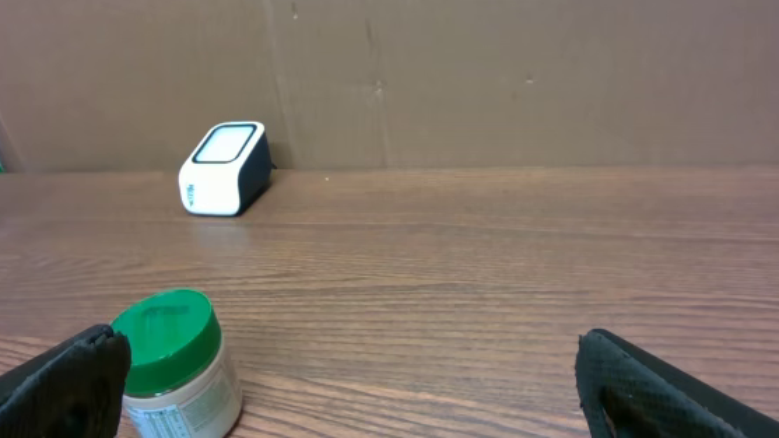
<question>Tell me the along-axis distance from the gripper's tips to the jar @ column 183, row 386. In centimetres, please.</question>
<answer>That'd be 11.4 cm.</answer>
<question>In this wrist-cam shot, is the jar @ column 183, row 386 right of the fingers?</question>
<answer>No</answer>
